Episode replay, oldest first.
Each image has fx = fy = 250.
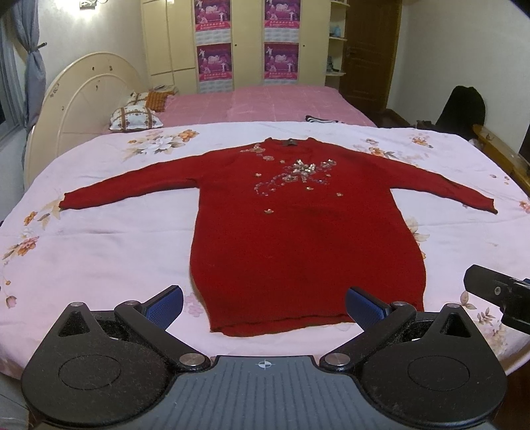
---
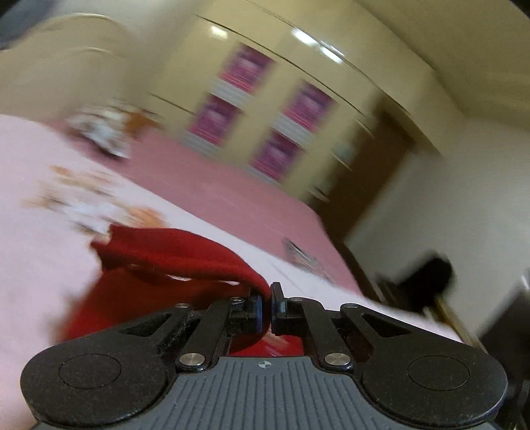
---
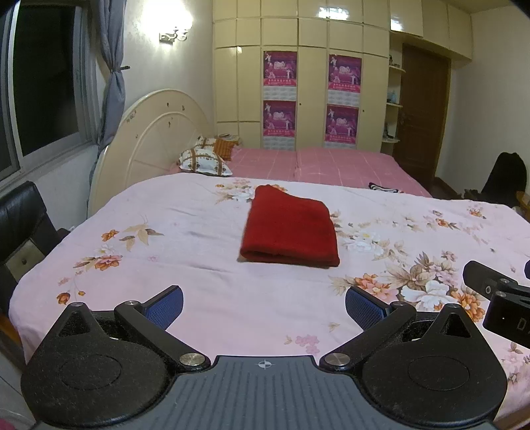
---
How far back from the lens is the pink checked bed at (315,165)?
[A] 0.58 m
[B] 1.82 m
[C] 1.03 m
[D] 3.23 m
B
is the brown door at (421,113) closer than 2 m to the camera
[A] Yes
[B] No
B
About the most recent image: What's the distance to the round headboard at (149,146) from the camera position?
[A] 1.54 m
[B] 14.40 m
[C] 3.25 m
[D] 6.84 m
A
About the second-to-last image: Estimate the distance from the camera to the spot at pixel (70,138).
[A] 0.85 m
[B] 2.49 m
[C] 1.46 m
A
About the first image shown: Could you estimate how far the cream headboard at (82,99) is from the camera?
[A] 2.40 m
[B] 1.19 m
B
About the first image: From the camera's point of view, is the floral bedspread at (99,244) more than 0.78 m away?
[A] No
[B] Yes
A
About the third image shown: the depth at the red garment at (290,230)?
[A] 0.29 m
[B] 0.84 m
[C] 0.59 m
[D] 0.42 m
C
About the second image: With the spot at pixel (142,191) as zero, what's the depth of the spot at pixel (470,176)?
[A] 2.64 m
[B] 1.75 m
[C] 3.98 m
B
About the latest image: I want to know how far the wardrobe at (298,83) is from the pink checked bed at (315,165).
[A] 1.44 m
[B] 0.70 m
A
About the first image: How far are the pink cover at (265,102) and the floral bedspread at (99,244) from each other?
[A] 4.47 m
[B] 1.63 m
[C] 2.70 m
B
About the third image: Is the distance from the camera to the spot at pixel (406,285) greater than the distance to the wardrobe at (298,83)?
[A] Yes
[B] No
B
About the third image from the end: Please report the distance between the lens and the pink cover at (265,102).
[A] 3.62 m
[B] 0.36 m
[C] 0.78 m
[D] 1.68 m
D
